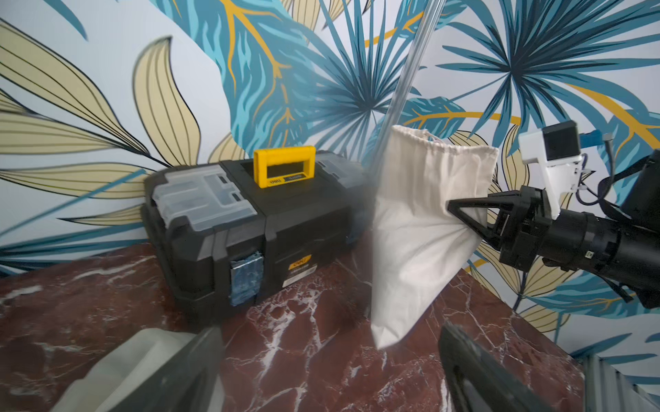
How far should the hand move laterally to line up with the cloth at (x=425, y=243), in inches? 5.3 in to the right.
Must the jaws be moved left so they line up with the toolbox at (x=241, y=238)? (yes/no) Yes.
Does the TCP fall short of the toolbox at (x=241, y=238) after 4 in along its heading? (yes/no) Yes.
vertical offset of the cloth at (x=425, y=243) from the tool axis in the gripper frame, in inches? 4.1 in down.
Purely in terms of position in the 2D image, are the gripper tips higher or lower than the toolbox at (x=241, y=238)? Lower.
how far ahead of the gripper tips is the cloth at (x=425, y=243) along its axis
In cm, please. 20.5 cm.
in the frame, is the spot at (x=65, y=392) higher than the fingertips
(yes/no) No.
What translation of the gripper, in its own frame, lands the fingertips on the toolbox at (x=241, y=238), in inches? 4.5 in to the left / 3.3 in down / 7.4 in forward.
